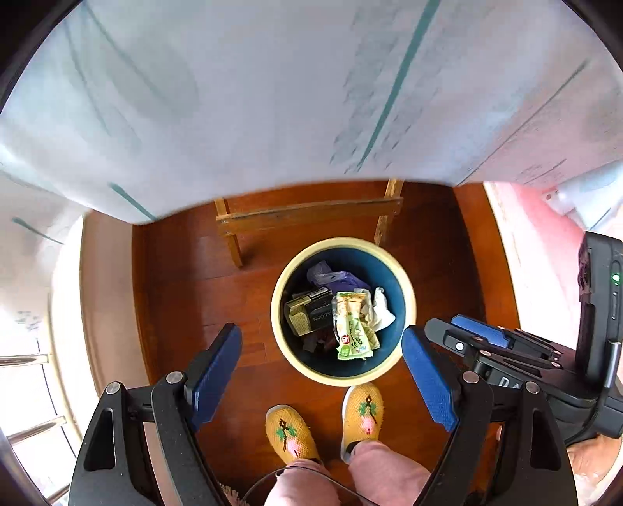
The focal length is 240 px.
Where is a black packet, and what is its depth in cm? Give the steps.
Pixel: (317, 313)
Endpoints: (303, 293), (317, 329)
Size in the image = √((317 − 303)² + (329 − 293)²) = 39 px
Real size ≈ 8.1 cm
Depth = focal length × real size / size in the image = 240 × 8.1 / 39 = 49.8 cm
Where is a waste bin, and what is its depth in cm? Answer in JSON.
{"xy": [343, 380], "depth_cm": 37.0}
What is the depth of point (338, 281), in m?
0.480
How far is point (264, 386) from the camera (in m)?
0.580
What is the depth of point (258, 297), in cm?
62.7
